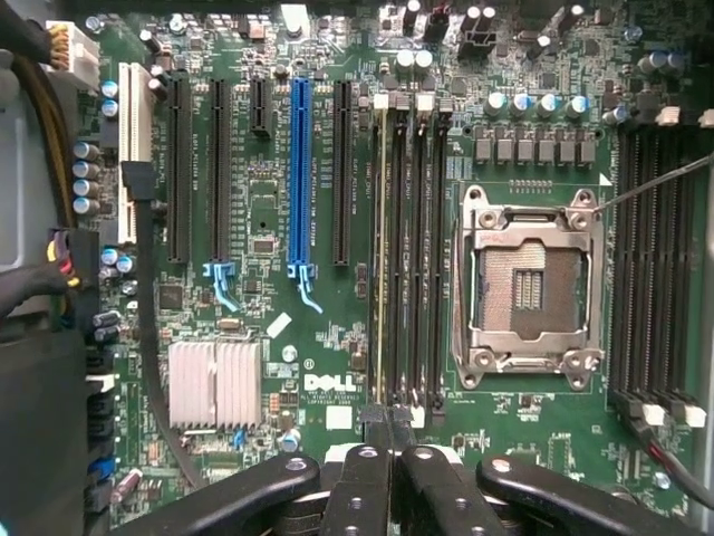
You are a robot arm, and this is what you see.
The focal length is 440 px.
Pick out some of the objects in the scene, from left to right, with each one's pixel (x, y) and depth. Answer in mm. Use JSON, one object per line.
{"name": "cylindrical capacitor", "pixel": [80, 169], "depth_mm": 216}
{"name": "cylindrical capacitor", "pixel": [81, 206], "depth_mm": 216}
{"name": "cylindrical capacitor", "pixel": [85, 151], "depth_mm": 216}
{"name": "cylindrical capacitor", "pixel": [89, 189], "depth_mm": 217}
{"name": "cylindrical capacitor", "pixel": [111, 317], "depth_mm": 222}
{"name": "cylindrical capacitor", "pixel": [131, 481], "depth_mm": 225}
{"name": "cylindrical capacitor", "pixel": [153, 45], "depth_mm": 215}
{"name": "black RAM slot", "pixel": [180, 150], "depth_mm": 218}
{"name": "black RAM slot", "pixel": [219, 179], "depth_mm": 214}
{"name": "blue expansion slot", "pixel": [300, 268], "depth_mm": 210}
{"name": "green computer motherboard", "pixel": [322, 180], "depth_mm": 224}
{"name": "black RAM slot", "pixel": [343, 99], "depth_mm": 215}
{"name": "cylindrical capacitor", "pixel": [469, 22], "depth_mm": 213}
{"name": "cylindrical capacitor", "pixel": [483, 24], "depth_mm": 214}
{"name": "cylindrical capacitor", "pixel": [495, 103], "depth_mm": 214}
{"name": "silver CPU socket", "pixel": [527, 287], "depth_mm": 224}
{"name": "cylindrical capacitor", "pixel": [539, 46], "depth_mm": 211}
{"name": "cylindrical capacitor", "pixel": [547, 104], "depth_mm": 214}
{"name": "cylindrical capacitor", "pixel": [577, 107], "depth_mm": 214}
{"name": "cylindrical capacitor", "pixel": [653, 61], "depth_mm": 214}

